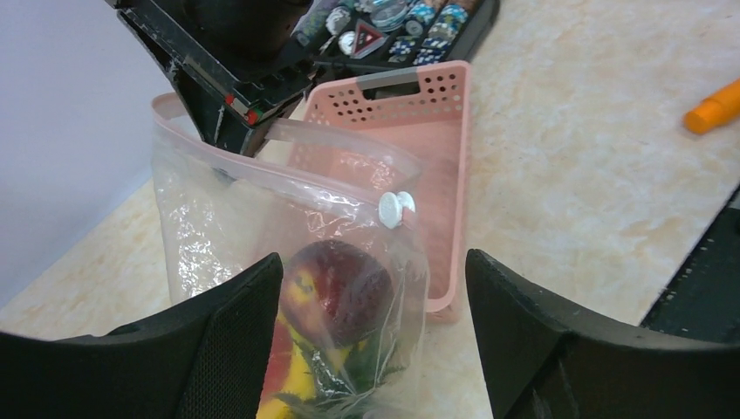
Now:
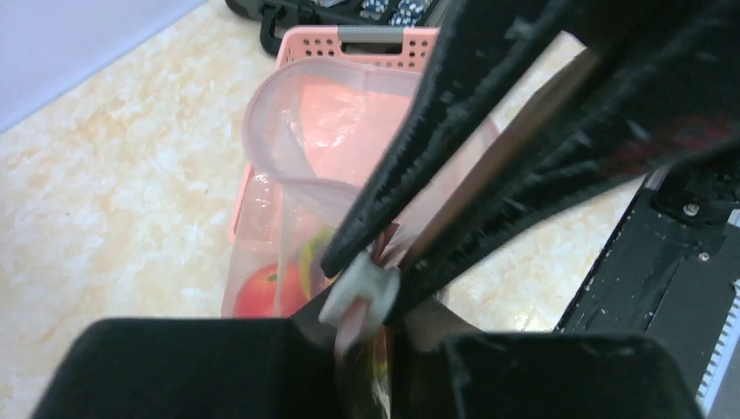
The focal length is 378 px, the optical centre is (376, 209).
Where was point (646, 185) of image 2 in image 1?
[731, 205]
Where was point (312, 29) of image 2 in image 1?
[334, 84]
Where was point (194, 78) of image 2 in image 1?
hidden
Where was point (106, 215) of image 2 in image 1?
hidden
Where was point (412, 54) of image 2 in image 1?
[431, 90]
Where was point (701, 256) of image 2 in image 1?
out of view
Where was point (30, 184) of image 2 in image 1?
[134, 241]
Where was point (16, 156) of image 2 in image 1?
[128, 219]
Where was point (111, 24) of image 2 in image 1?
hidden
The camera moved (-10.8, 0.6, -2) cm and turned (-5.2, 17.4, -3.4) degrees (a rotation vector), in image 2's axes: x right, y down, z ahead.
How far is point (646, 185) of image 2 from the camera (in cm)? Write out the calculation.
Match in image 1: (731, 205)
Lens distortion: small
With the camera's turn undone = (731, 205) rotated by (5.2, -17.4, 3.4) degrees = (560, 189)
Disparity in x = 560 - 646 = -86 px
Pixels from centre = 560 - 376 = 184 px
Depth = (focal length * move right - pixels from centre * move ahead) / disparity = (378 * (-10.8) - 184 * (-2)) / (-86) = (-4082.4 - (-368)) / (-86) = -3714.4 / (-86) = 43.2 cm
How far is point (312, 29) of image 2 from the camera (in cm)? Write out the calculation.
Match in image 1: (334, 84)
Lens distortion: small
With the camera's turn undone = (334, 84) rotated by (5.2, -17.4, 3.4) degrees = (216, 26)
Disparity in x = 216 - 312 = -96 px
Pixels from centre = 216 - 376 = -160 px
Depth = (focal length * move right - pixels from centre * move ahead) / disparity = (378 * (-10.8) - (-160) * (-2)) / (-96) = (-4082.4 - 320) / (-96) = -4402.4 / (-96) = 45.9 cm
